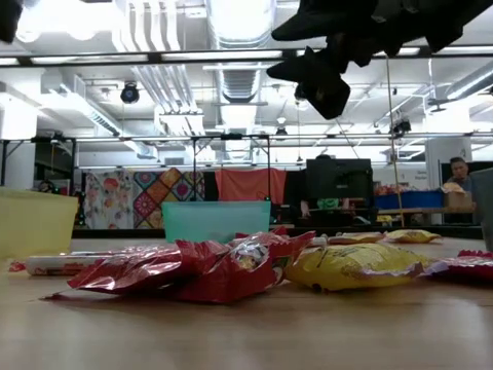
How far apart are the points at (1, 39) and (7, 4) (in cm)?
5.0
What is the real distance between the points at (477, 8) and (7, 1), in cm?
49.6
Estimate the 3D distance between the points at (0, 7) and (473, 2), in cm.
49.2
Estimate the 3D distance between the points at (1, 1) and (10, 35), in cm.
3.5
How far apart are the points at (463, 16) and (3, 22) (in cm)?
49.6
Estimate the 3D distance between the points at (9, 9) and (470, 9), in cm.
49.0
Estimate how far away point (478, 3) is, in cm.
35.4
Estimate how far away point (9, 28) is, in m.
0.35
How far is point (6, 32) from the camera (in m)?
0.36
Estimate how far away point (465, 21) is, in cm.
38.3
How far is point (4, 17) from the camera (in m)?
0.34
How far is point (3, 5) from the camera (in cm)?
34.2
